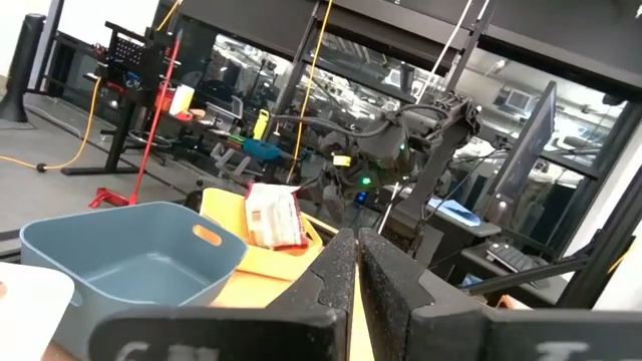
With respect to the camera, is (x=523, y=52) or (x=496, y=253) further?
(x=523, y=52)

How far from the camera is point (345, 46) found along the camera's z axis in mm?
3444

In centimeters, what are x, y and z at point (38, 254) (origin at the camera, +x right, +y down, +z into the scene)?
(-22.7, 5.6, 25.6)

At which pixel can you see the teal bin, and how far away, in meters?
[130,250], 0.422 meters

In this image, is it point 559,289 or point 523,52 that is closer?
point 559,289

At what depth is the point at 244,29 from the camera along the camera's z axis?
3413mm

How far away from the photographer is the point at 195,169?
3476 mm

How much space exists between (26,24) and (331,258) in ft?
12.469

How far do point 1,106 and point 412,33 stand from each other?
3.643m

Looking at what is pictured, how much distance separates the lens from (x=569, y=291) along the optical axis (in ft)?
2.204

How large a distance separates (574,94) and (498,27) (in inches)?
41.33

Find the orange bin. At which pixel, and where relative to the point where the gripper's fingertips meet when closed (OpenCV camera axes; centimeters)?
(229, 209), offset (-18.4, 2.8, 48.5)

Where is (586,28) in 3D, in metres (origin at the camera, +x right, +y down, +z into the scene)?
(2.262, -1.338, 2.773)

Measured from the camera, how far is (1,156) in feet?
7.023

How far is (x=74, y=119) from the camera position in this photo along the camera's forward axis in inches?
127.83

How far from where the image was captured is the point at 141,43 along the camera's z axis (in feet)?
6.631

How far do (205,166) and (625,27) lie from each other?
13.273 ft

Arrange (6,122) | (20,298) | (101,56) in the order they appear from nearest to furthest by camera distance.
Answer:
(20,298) → (101,56) → (6,122)

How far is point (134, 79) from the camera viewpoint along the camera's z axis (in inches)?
81.89
